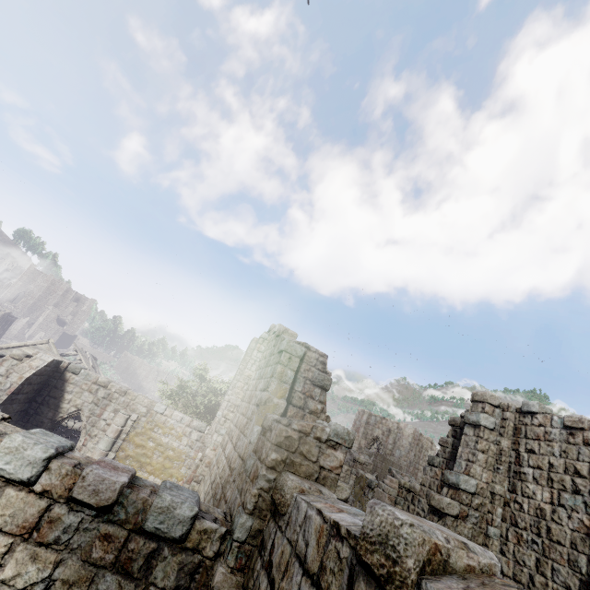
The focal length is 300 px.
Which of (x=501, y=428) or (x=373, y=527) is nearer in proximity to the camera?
(x=373, y=527)

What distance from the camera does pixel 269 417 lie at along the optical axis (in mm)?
5758

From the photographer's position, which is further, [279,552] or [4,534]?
[4,534]

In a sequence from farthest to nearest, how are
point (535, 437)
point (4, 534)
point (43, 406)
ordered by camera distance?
point (43, 406) > point (535, 437) > point (4, 534)

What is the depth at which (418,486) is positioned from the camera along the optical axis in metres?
13.9

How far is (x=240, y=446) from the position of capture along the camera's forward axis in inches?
348

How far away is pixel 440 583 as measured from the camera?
5.84 ft

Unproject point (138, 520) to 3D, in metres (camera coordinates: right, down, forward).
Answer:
(-2.29, 3.30, 4.32)

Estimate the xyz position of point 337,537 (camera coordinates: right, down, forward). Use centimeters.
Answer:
(40, 225, 273)

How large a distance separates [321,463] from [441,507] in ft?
27.1

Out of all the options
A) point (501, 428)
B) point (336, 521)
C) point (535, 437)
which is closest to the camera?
point (336, 521)

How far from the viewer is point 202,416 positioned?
23.6 meters

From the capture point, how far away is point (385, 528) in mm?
2148

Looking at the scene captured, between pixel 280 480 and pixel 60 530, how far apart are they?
120 inches

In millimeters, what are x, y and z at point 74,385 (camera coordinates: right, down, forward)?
(-12174, 5007, 16266)

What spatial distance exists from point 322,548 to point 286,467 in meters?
1.97

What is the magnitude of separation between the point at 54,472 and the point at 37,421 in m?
15.5

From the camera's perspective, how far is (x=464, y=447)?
37.8 feet

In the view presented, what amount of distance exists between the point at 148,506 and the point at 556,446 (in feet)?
40.3

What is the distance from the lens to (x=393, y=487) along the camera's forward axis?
14734mm

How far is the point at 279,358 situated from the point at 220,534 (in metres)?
5.64

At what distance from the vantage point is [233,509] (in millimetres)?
5090
